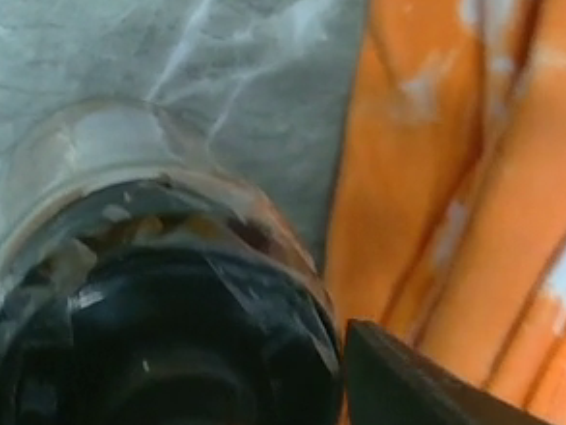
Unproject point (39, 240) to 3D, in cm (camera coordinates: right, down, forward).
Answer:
(-3.7, 0.4, 11.0)

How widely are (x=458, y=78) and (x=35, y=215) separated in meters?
0.134

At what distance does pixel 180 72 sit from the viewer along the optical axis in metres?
0.206

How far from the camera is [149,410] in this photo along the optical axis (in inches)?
3.52

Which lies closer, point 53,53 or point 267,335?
point 267,335

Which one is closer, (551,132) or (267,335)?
(267,335)

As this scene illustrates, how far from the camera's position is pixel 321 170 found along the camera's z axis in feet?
0.739

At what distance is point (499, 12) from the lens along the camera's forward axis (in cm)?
20.4

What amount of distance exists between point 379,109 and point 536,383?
0.291ft

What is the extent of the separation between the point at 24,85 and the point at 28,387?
0.115m

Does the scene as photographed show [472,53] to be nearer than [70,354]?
No

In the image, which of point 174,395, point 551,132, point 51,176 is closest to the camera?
point 174,395

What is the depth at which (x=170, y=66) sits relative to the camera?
0.205 meters

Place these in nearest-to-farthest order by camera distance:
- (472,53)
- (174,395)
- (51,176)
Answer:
(174,395)
(51,176)
(472,53)

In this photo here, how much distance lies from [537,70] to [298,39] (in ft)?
0.207

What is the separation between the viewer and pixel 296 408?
0.371 feet

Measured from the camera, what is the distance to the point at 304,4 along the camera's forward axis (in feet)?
0.691

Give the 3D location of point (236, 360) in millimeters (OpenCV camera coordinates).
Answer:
(-6, 20, 102)

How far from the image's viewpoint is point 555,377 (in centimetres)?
22.2

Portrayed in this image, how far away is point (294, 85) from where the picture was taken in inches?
8.51

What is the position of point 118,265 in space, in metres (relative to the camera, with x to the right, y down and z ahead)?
(-0.023, 0.007, 0.102)

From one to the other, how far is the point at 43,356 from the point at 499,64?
0.490 feet
